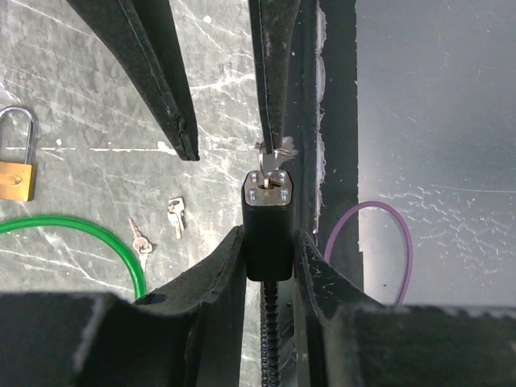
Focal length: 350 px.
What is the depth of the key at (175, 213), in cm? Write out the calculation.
Actual size ≈ 5.2 cm
Edge pixels: (175, 198), (177, 239)
Size in pixels = √((177 - 175)² + (239 - 198)²) = 41 px
Depth = focal length · actual size / size in pixels = 350 · 5.2 / 41 = 44.4 cm
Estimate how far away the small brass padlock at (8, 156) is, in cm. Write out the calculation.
Actual size ≈ 11.5 cm
Edge pixels: (4, 198), (14, 106)
Size in pixels = √((14 - 4)² + (198 - 106)²) = 93 px
Depth = focal length · actual size / size in pixels = 350 · 11.5 / 93 = 43.3 cm
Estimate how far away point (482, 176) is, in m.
0.49
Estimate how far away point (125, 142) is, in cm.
44.0
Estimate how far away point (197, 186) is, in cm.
45.0
